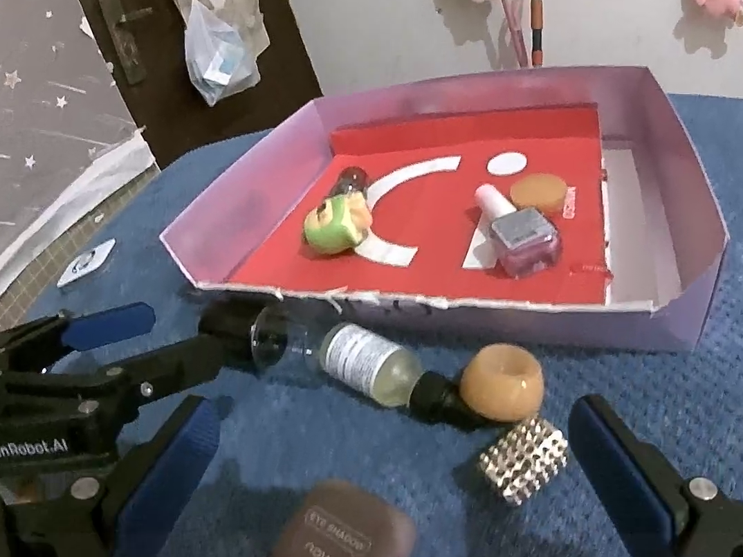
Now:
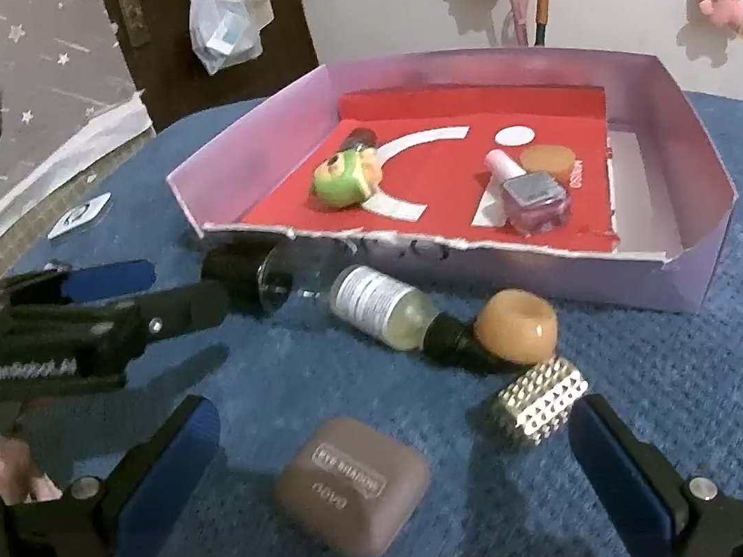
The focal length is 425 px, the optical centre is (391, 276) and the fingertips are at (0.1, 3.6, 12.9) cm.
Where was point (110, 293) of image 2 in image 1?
[111, 340]
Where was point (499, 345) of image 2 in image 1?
[484, 403]
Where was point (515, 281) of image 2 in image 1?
[502, 332]
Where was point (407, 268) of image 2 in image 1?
[395, 322]
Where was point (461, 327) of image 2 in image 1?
[446, 385]
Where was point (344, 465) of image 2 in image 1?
[333, 526]
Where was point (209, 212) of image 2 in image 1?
[205, 266]
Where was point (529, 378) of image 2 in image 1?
[511, 439]
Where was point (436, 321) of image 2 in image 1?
[421, 380]
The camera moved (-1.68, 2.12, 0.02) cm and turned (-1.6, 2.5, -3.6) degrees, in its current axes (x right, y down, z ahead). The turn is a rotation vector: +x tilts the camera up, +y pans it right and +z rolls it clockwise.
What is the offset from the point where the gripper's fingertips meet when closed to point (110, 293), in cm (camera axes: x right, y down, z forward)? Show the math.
In image 1: (111, 340)
Lens distortion: too large to triangulate
Depth ≈ 20.4 cm
Right of the camera ≈ -16.1 cm
Down from the camera ≈ 1.0 cm
Offset = (right, down, depth) − fingertips = (-16.1, 1.0, 20.4) − (0.1, 3.6, 12.9) = (-16.2, -2.6, 7.5) cm
Between the fingers? no
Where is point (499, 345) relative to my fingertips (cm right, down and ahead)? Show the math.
In image 1: (484, 403)
Lens distortion: too large to triangulate
Depth ≈ 16.4 cm
Right of the camera ≈ 4.3 cm
Down from the camera ≈ 2.8 cm
Offset = (right, down, depth) − fingertips = (4.3, 2.8, 16.4) − (0.1, 3.6, 12.9) = (4.2, -0.8, 3.5) cm
Between the fingers? no
